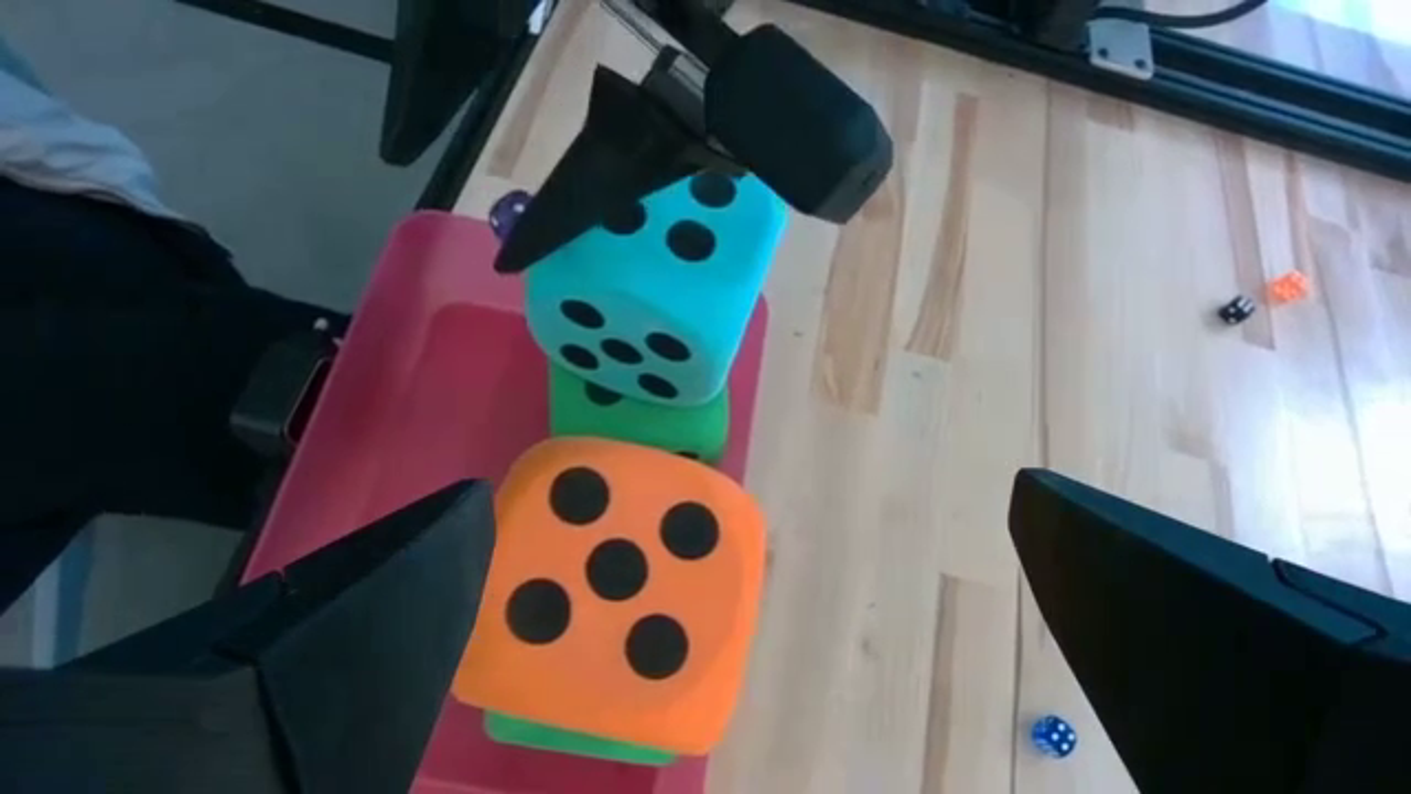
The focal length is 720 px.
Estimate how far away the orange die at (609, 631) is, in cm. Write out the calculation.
Actual span ≈ 7.7 cm
Opposite edges: (587, 730), (651, 448)
Apparent span = √((651 - 587)² + (730 - 448)²) = 289 px
Distance from the camera = focal length · actual span / apparent span = 720 · 7.7 / 289 = 19.2 cm
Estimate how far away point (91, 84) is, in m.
1.411
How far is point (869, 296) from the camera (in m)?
0.445
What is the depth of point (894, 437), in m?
0.407
